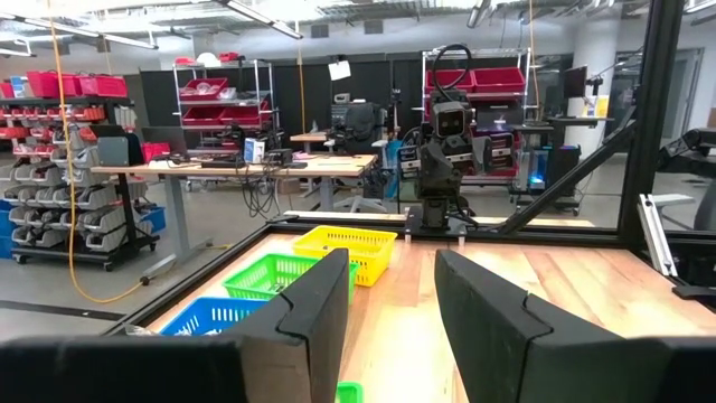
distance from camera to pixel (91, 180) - 2.470 m
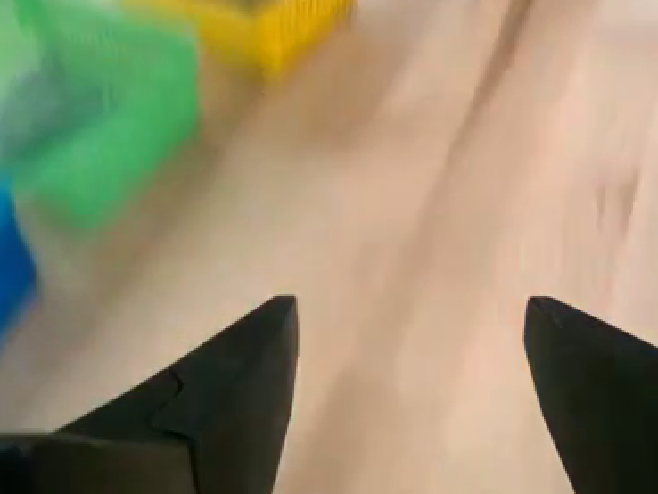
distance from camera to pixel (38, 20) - 0.352 m
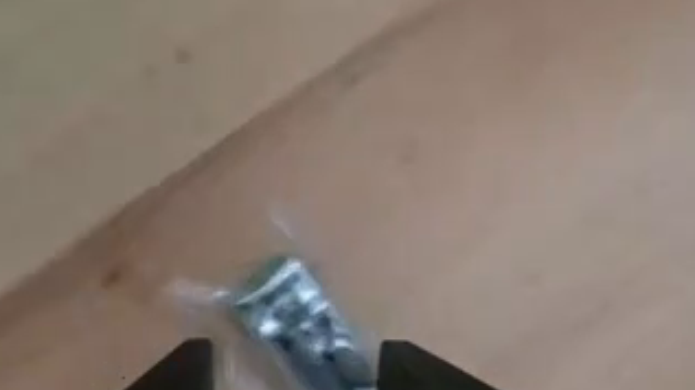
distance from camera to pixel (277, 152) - 0.145 m
